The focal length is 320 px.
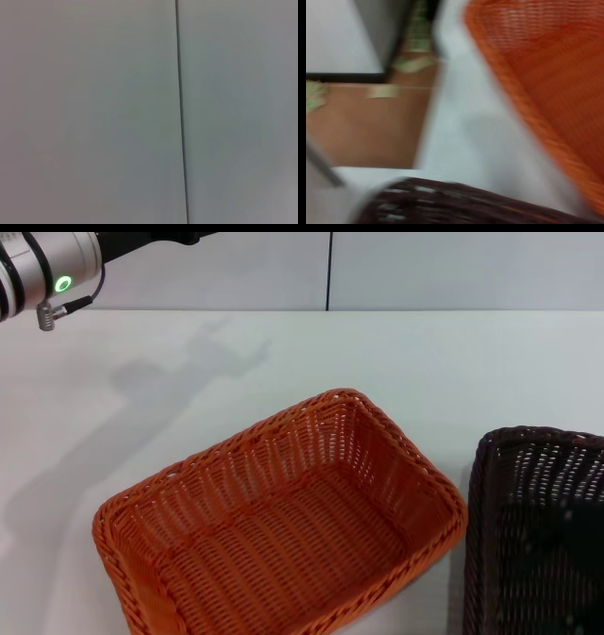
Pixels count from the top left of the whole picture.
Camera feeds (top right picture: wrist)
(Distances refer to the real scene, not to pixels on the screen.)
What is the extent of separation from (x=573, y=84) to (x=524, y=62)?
0.074 meters

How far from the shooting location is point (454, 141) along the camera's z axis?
0.384m

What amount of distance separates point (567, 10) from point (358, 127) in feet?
3.722

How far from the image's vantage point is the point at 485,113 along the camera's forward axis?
15.81 inches

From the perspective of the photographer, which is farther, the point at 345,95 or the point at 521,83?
the point at 345,95

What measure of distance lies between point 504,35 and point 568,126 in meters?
0.167

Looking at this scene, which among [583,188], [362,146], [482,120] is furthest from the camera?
[362,146]

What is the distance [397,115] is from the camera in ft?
4.694

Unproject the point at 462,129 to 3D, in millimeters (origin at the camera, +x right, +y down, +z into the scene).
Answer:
(9, 21, 392)

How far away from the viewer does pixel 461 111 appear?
16.06 inches

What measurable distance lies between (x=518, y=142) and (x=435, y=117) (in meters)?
0.108

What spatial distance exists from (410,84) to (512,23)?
110.9 centimetres

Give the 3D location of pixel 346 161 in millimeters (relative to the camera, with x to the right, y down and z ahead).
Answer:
(-451, 204, 1331)

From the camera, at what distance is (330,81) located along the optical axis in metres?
1.615

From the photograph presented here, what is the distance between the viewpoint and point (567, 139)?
37.1 cm

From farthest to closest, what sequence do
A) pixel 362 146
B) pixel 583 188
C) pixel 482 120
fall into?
pixel 362 146, pixel 482 120, pixel 583 188

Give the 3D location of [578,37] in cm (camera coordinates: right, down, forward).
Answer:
(17.7, -10.7, 47.2)

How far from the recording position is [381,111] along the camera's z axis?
1.455 meters

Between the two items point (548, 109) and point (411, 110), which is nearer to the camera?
point (548, 109)

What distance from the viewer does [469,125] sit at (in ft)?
1.295

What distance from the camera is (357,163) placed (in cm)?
131.6

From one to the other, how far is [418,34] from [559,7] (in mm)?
1341

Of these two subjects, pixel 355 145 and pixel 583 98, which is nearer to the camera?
pixel 583 98
